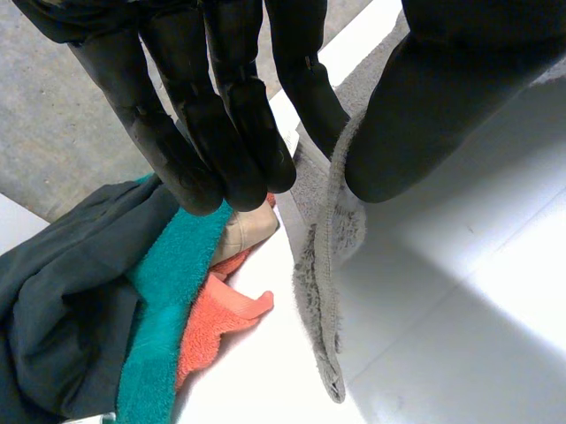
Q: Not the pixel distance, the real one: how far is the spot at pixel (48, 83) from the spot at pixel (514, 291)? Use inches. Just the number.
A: 25.5
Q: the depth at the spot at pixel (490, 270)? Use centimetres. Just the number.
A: 18.2
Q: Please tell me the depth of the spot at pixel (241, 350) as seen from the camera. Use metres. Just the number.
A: 0.269
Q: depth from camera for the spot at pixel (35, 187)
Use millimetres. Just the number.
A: 586
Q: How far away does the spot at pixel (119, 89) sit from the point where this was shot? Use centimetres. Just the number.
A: 10.9
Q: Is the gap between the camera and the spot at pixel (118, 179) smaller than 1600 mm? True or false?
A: True.
